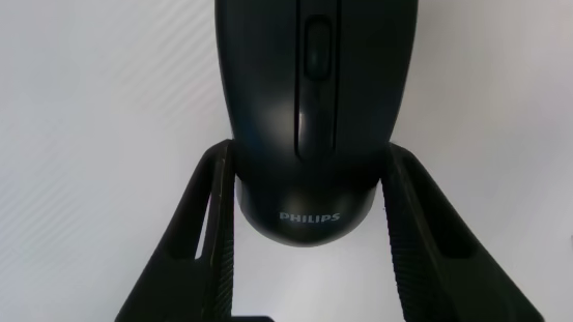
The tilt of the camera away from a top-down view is 28°.
